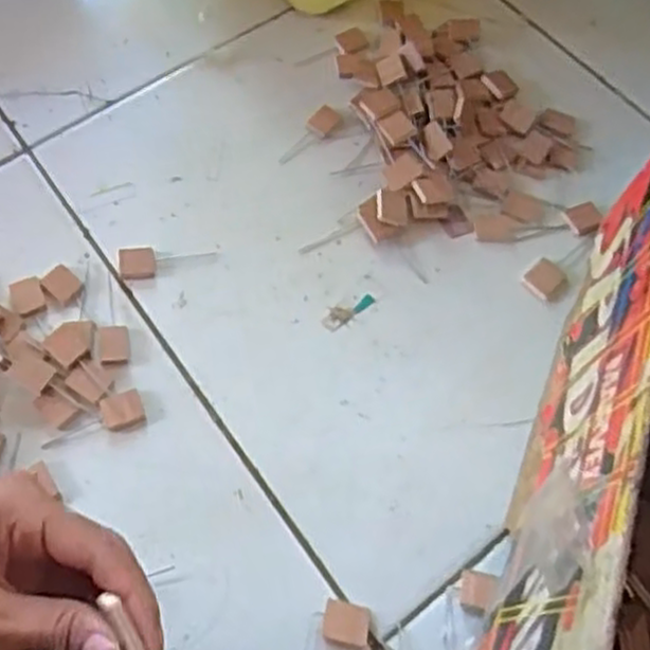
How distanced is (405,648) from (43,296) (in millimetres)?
299

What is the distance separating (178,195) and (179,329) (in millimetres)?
103

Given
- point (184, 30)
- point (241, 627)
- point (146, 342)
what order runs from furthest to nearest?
point (184, 30) → point (146, 342) → point (241, 627)

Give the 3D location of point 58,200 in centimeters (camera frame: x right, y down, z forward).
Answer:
(-18.9, -8.8, 54.0)

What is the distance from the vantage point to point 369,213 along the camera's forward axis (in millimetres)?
549

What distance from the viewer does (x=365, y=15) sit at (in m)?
0.628

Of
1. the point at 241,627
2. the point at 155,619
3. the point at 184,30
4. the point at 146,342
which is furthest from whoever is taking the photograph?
the point at 184,30

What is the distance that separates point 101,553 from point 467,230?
0.333m

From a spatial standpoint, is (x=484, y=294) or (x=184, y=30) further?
(x=184, y=30)

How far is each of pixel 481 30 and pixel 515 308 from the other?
240 mm

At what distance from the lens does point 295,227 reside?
21.47 inches

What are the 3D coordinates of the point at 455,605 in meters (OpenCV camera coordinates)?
(0.070, 0.150, 0.469)

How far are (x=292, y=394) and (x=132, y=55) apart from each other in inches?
11.77

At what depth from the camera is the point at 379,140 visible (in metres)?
0.575

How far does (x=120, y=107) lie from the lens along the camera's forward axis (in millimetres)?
578

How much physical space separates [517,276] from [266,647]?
0.277 meters

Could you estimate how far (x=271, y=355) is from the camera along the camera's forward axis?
51.3 cm

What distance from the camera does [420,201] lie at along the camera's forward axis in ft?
1.807

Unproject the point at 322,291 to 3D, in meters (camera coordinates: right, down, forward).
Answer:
(-0.002, -0.024, 0.532)

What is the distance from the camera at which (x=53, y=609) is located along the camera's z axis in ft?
1.097

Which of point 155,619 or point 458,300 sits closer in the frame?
point 155,619

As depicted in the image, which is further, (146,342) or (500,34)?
(500,34)

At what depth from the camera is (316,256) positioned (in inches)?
21.27
